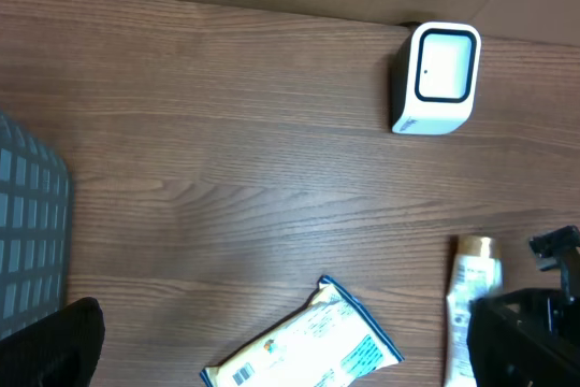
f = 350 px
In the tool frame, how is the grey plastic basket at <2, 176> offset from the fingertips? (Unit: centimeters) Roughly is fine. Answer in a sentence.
Measured from the fingertips in the gripper's frame, the grey plastic basket at <2, 176> lies 22 centimeters to the left, 3 centimeters down and 18 centimeters forward.

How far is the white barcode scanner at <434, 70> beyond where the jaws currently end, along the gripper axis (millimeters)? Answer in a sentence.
The white barcode scanner at <434, 70> lies ahead of the gripper tips, along the gripper axis, by 371 millimeters.

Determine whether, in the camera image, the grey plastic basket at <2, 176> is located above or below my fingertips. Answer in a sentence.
In the camera image, the grey plastic basket at <2, 176> is above the fingertips.

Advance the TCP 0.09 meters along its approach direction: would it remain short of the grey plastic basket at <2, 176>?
Yep

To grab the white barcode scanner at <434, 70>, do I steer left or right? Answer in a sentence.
The white barcode scanner at <434, 70> lies to the gripper's right.

